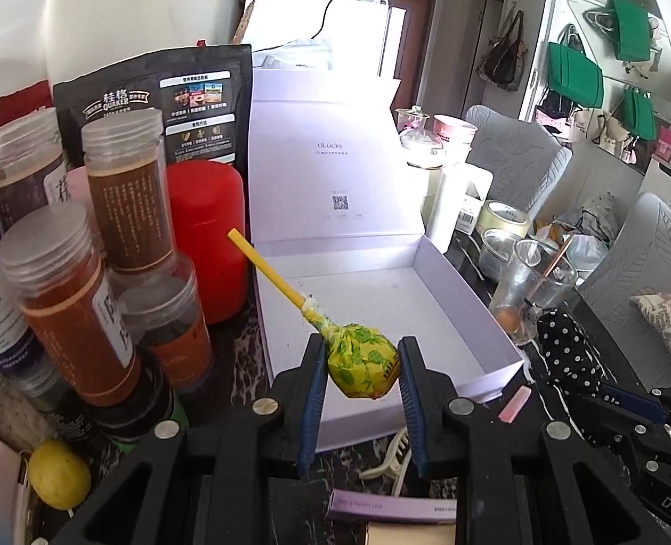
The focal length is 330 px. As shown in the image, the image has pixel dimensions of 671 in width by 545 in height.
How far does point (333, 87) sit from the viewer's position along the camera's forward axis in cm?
42.8

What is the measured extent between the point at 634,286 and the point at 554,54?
5.394 ft

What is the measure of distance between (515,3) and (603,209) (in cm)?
161.5

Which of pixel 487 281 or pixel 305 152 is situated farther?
pixel 487 281

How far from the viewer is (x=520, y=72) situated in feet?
5.253

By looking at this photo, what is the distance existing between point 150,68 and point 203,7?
1.959ft

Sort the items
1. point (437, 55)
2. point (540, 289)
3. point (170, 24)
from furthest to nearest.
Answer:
1. point (437, 55)
2. point (170, 24)
3. point (540, 289)

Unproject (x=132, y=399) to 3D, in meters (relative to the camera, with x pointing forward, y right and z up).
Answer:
(0.176, -0.136, -0.085)

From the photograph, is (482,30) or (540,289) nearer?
(540,289)

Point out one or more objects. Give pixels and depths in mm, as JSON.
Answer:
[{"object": "lollipop", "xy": [362, 367], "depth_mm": 105}]

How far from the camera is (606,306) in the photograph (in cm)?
50.7

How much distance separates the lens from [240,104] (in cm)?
34.4

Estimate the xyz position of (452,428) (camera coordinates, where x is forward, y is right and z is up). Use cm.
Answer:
(7.3, 2.9, -4.1)

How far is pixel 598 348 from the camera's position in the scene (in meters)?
0.352

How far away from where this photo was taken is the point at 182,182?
0.263 m

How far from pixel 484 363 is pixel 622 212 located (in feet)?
6.858

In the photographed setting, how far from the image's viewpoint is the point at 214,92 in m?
0.318

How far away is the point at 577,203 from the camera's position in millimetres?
1884
